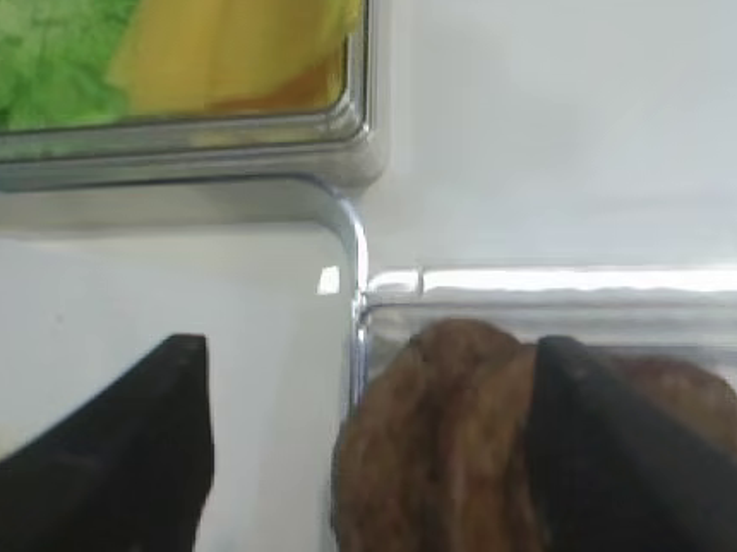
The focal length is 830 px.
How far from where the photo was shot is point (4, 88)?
1.014 feet

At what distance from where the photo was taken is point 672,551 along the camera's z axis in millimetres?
71

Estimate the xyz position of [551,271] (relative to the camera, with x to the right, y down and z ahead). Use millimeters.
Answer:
(62, -2, 284)

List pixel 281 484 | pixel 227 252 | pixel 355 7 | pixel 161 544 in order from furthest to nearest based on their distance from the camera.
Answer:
pixel 227 252 → pixel 281 484 → pixel 355 7 → pixel 161 544

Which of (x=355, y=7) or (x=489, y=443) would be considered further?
(x=355, y=7)

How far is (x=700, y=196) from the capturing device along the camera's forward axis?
27.9cm

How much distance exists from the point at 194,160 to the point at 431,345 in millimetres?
113

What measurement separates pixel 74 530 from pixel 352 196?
0.24 meters

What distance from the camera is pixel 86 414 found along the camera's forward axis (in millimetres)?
93

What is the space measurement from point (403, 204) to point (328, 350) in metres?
0.06

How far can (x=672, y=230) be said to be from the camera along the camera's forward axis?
278mm

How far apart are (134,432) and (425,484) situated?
0.490ft

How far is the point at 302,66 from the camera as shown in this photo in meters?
0.27

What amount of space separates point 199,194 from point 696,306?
6.82 inches

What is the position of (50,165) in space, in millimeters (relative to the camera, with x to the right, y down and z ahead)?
(-116, -40, 305)

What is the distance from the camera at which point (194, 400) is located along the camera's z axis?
0.11m

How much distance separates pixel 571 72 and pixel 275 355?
14.7cm

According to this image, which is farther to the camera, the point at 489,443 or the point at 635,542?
the point at 489,443

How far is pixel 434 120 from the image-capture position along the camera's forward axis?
0.31 metres

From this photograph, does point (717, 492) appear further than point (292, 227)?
No

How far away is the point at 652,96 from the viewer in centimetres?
28.9

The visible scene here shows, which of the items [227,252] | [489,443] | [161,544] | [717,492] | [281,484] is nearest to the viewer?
[717,492]

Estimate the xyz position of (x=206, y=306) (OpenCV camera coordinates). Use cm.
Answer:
(-6.0, 1.1, 31.1)
